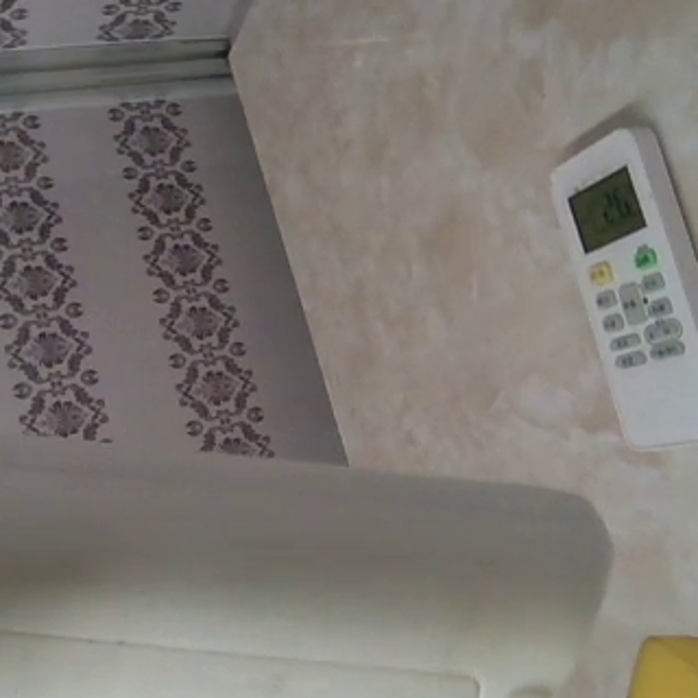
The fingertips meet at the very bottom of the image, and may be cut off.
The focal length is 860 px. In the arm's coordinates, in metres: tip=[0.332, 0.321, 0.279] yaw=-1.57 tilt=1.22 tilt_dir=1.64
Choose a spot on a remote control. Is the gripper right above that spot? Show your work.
Remote control: pixel (186, 566)
Going straight down, the gripper lands at: (235, 680)
Gap right in the image ≈ -0.005 m
Gap up in the image ≈ 0.014 m
Image right, in the arm's axes = (cos(yaw), sin(yaw)) = (cos(-1.57), sin(-1.57)) = (0.001, -1.000)
Image up, in the arm's axes = (-sin(yaw), cos(yaw)) = (1.000, 0.001)
Move = gap right × image right + gap up × image up = -0.005 × (0.001, -1.000) + 0.014 × (1.000, 0.001) = (0.014, 0.005) m
Target = tip + move = (0.332, 0.321) + (0.014, 0.005) = (0.346, 0.326) m
Distance to move = √(0.014² + 0.005²) = 0.015 m
Lined up (within 0.02 m)? 0.015 < 0.02, so yes
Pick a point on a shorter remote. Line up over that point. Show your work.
Shorter remote: pixel (646, 282)
Going straight down, the gripper lands at: (235, 680)
Gap right in the image ≈ -0.180 m (measured in the arm's xy plane; from this camera angle, the point appears right of the landing spot)
Gap up in the image ≈ -0.069 m (measured in the arm's xy plane; from this camera angle, the point appears above the landing spot)
Image right, in the arm's axes = (cos(yaw), sin(yaw)) = (cos(-1.57), sin(-1.57)) = (0.001, -1.000)
Image up, in the arm's axes = (-sin(yaw), cos(yaw)) = (1.000, 0.001)
Move = gap right × image right + gap up × image up = -0.180 × (0.001, -1.000) + (-0.069) × (1.000, 0.001) = (-0.069, 0.180) m
Target = tip + move = (0.332, 0.321) + (-0.069, 0.180) = (0.263, 0.501) m
Distance to move = √((-0.069)² + 0.180²) = 0.193 m
Lined up already (within 0.02 m)? 0.193 ≥ 0.02, so no
